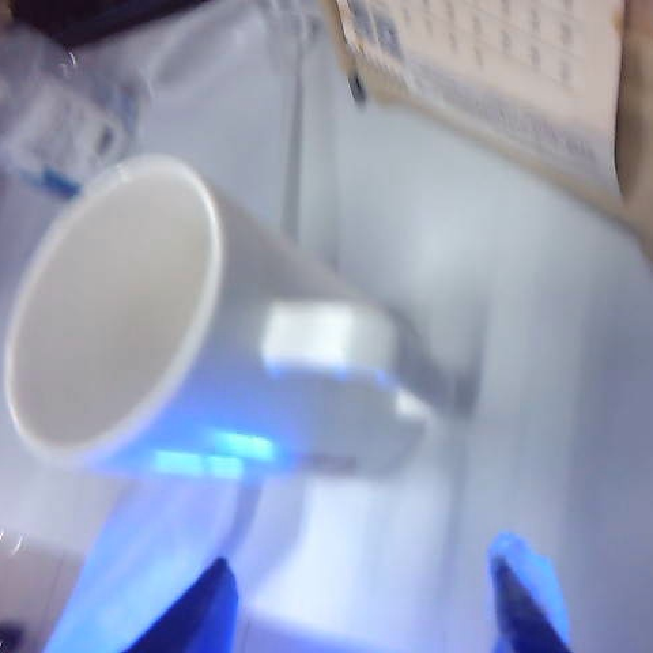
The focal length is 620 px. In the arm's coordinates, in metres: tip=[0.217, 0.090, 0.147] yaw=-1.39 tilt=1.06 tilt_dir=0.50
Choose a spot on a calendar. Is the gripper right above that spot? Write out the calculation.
Calendar: pixel (527, 68)
Spot straight below the gripper: (589, 593)
Gap right in the picture ≈ 0.015 m (measured parallel to the ground, though from here the point appears left of the landing spot)
Gap up in the picture ≈ 0.148 m
Picture right, in the arm's axes = (cos(yaw), sin(yaw)) = (cos(-1.39), sin(-1.39)) = (0.180, -0.984)
Picture up, in the arm's axes = (-sin(yaw), cos(yaw)) = (0.984, 0.180)
Move = gap right * picture right + gap up * picture up = 0.015 * (0.180, -0.984) + 0.148 * (0.984, 0.180) = (0.148, 0.012) m
Target = tip + move = (0.217, 0.090) + (0.148, 0.012) = (0.365, 0.102) m
Distance to move = sqrt(0.148^2 + 0.012^2) = 0.148 m
Lined up (within 0.02 m)? 0.148 >= 0.02, so no
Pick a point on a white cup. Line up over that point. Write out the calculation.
White cup: pixel (161, 336)
Spot straight below the gripper: (589, 593)
Gap right in the picture ≈ -0.109 m
Gap up in the picture ≈ 0.074 m
Picture right, in the arm's axes = (cos(yaw), sin(yaw)) = (cos(-1.39), sin(-1.39)) = (0.180, -0.984)
Picture up, in the arm's axes = (-sin(yaw), cos(yaw)) = (0.984, 0.180)
Move = gap right * picture right + gap up * picture up = -0.109 * (0.180, -0.984) + 0.074 * (0.984, 0.180) = (0.053, 0.121) m
Target = tip + move = (0.217, 0.090) + (0.053, 0.121) = (0.270, 0.211) m
Distance to move = sqrt(0.053^2 + 0.121^2) = 0.132 m
Lined up before the move (within 0.02 m)? 0.132 >= 0.02, so no
